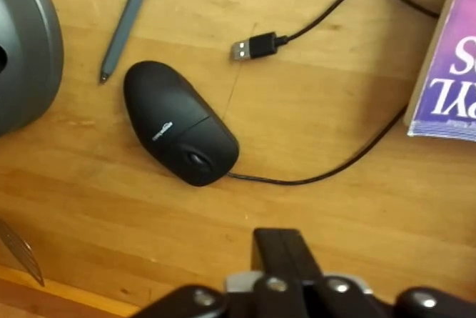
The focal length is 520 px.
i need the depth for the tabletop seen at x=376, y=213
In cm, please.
Roughly 39.2 centimeters.
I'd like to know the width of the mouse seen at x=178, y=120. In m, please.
Roughly 0.057 meters.
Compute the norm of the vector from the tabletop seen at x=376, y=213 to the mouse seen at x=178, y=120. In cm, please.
Roughly 16.3 centimeters.
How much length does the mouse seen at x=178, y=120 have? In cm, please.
Roughly 10.6 centimeters.
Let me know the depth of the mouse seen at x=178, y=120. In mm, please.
Roughly 380 millimeters.
